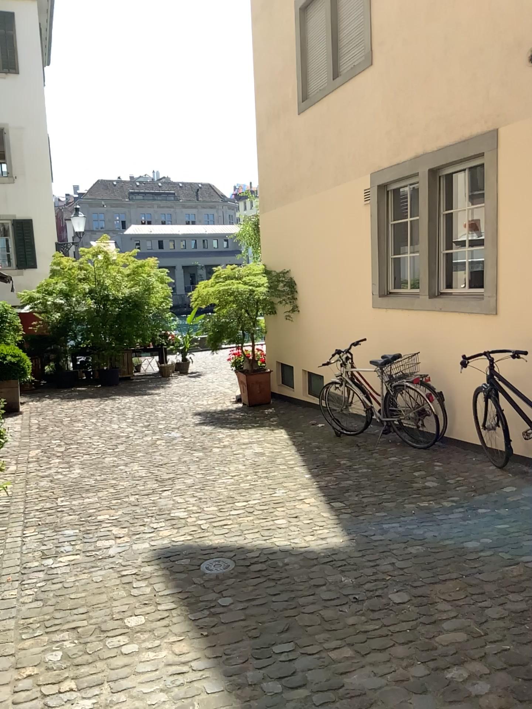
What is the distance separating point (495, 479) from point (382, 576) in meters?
2.05

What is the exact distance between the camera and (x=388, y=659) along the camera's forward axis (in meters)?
2.28

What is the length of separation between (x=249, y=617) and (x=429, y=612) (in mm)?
799

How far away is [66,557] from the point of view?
342cm

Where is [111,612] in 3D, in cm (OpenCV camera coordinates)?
(-72, 120, 274)

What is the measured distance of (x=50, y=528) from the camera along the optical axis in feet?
12.7

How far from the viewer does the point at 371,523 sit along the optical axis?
3.78 meters

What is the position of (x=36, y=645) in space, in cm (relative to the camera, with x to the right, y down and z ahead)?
(-97, 123, 249)

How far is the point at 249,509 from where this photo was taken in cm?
408

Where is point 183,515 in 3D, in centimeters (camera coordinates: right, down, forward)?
(-57, 110, 400)

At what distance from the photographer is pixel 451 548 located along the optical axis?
3.33 meters

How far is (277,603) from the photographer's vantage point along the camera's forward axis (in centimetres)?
274

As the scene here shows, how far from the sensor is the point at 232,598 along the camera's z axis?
2811 millimetres

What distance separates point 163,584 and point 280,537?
32.8 inches

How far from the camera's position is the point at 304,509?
4.07 m
